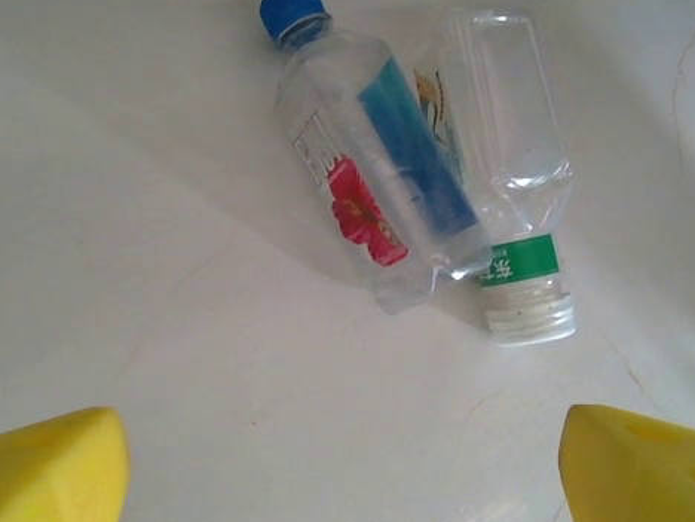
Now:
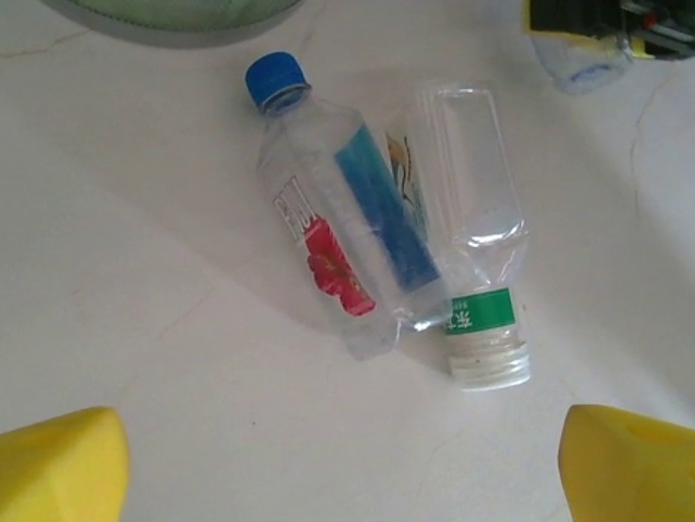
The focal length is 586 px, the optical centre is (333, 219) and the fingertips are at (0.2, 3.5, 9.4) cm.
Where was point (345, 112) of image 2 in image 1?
[370, 43]
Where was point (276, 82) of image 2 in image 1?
[294, 12]
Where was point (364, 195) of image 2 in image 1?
[393, 134]
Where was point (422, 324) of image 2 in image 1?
[460, 273]
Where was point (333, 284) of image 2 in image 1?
[360, 232]
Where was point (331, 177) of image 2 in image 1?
[357, 115]
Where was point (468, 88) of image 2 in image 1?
[505, 16]
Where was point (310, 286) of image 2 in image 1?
[334, 235]
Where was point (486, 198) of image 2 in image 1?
[527, 136]
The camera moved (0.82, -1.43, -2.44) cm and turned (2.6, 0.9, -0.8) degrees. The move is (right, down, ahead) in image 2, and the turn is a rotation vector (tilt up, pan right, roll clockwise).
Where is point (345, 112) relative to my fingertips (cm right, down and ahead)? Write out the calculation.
In image 1: (370, 43)
Lens distortion: small
With the camera's turn undone = (370, 43) rotated by (-2.6, -0.9, 0.8) degrees = (363, 72)
Parallax in y = 72 - 112 = -40 px
Pixels from centre = 72 - 219 = -147 px
Depth = (focal length · move down - pixels from centre · move ahead) / parallax = (586 · (-1.43) - (-147) · (-2.44)) / (-40) = (-837.98 - 358.68) / (-40) = -1196.66 / (-40) = 29.9 cm
Right of the camera = (x - centre x) · depth / focal length = (345 - 333) · 29.9 / 586 = 0.6 cm
Down from the camera = (y - centre y) · depth / focal length = (112 - 219) · 29.9 / 586 = -5.5 cm
Offset = (right, down, depth) - fingertips = (0.6, -5.5, 29.9) - (0.2, 3.5, 9.4) = (0.4, -9.0, 20.5) cm
Would the fingertips close on that exact spot? no
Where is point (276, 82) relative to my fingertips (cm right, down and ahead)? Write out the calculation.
In image 1: (294, 12)
Lens distortion: small
With the camera's turn undone = (294, 12) rotated by (-2.6, -0.9, 0.8) degrees = (288, 41)
Parallax in y = 41 - 82 = -41 px
Pixels from centre = 41 - 219 = -178 px
Depth = (focal length · move down - pixels from centre · move ahead) / parallax = (586 · (-1.43) - (-178) · (-2.44)) / (-41) = (-837.98 - 434.32) / (-41) = -1272.3 / (-41) = 31.0 cm
Right of the camera = (x - centre x) · depth / focal length = (276 - 333) · 31.0 / 586 = -3.0 cm
Down from the camera = (y - centre y) · depth / focal length = (82 - 219) · 31.0 / 586 = -7.2 cm
Offset = (right, down, depth) - fingertips = (-3.0, -7.2, 31.0) - (0.2, 3.5, 9.4) = (-3.2, -10.7, 21.6) cm
Would the fingertips close on that exact spot? no
